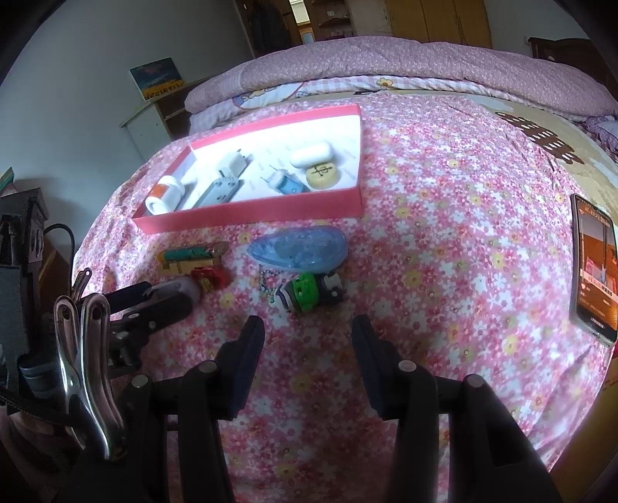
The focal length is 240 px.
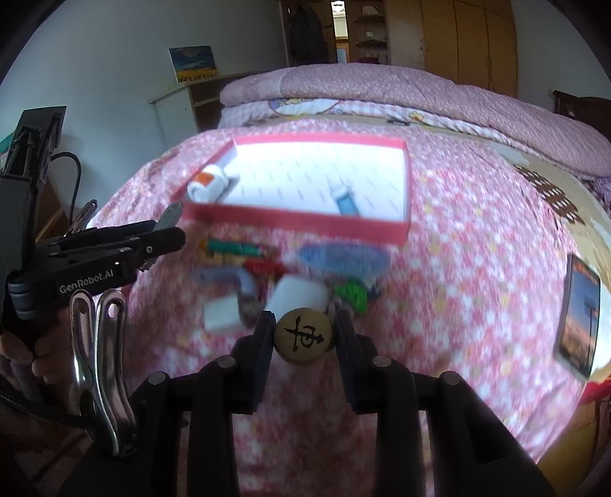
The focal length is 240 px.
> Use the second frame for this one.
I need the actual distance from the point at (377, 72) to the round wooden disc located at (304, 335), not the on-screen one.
approx. 869 mm
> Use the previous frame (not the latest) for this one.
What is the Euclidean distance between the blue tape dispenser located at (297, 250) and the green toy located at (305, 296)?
approx. 35 mm
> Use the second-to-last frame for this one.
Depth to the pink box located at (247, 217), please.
approx. 205 mm
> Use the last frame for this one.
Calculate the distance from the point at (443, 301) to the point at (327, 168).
approx. 222 mm
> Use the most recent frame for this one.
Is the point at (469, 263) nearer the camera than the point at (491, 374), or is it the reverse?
the point at (491, 374)
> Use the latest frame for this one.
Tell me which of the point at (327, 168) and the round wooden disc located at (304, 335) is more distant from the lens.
the point at (327, 168)
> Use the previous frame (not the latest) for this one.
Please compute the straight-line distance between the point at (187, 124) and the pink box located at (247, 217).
approx. 1526 mm
